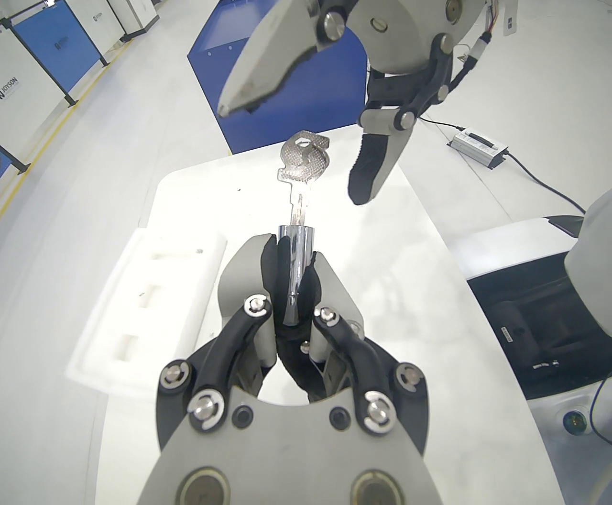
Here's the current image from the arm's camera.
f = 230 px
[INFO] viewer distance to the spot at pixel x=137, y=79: 2.915 m.
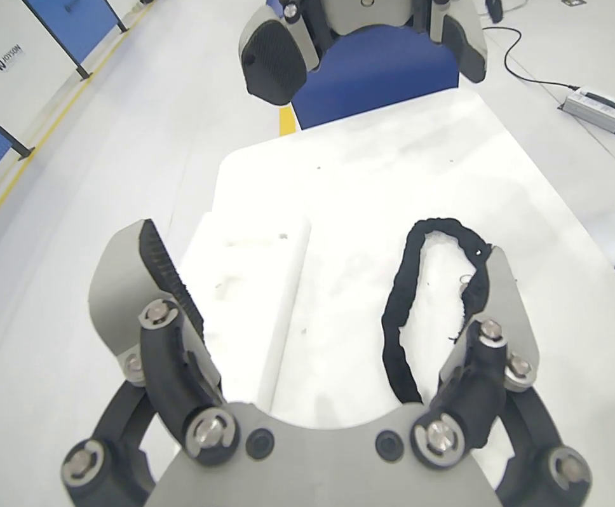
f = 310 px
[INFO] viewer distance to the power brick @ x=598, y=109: 1.120 m.
